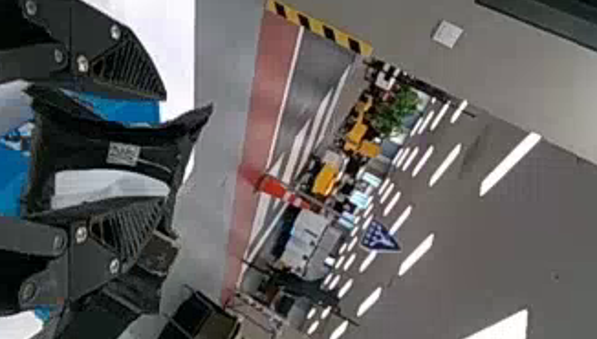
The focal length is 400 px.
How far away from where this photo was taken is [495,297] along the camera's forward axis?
356.2 cm

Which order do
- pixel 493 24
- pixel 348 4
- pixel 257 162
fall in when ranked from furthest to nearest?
pixel 257 162
pixel 348 4
pixel 493 24

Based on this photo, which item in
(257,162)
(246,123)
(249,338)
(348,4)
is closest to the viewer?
(348,4)

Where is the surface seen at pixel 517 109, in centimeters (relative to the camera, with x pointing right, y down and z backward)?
(128.5, -35.7, -232.2)

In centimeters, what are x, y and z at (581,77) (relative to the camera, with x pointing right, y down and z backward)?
(147.3, -47.8, -204.8)

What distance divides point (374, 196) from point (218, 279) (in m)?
5.088

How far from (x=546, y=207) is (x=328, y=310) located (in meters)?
5.304

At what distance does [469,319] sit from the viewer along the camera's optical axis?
3.795m

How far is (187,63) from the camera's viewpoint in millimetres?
652

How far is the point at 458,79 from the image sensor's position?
7.759 ft

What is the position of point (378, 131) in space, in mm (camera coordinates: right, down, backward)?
(2094, -1021, -10450)

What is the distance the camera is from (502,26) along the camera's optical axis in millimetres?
2054

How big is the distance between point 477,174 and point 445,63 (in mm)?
3706

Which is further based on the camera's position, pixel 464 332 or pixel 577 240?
pixel 464 332

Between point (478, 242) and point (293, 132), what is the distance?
272.1cm

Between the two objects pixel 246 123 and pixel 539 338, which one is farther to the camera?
pixel 246 123

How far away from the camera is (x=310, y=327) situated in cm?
788.6

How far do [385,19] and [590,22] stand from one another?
121.6cm

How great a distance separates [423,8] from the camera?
7.135 feet

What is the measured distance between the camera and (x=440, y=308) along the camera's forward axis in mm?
4492

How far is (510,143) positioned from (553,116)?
3005 mm

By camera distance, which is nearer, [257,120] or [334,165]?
[257,120]

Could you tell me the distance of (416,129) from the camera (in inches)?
409.32
